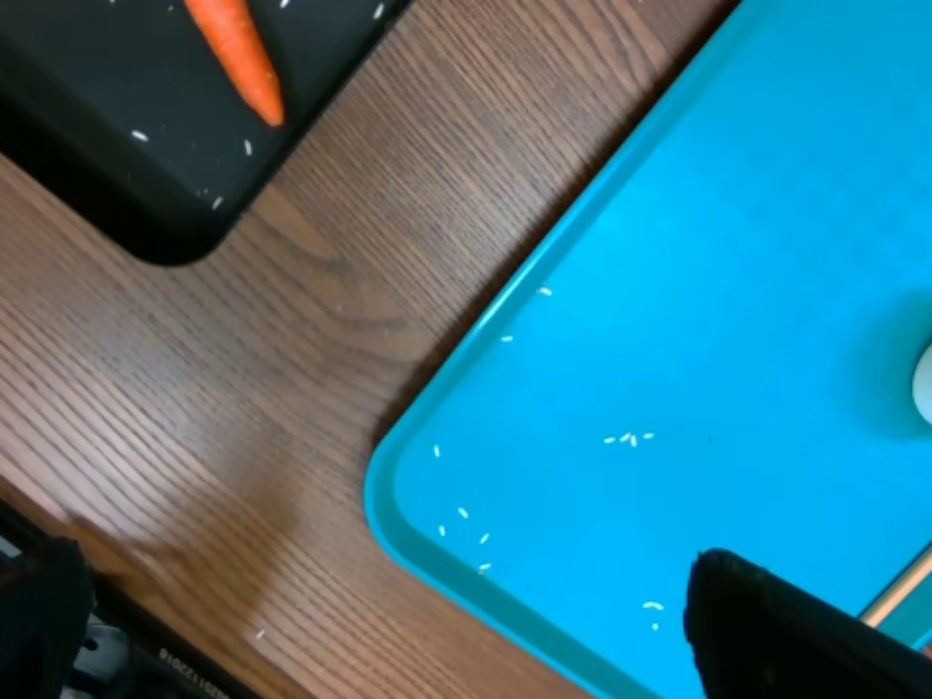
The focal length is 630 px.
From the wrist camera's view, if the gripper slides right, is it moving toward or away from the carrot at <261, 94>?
Away from.
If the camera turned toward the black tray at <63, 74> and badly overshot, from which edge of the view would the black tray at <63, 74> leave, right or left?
Right.
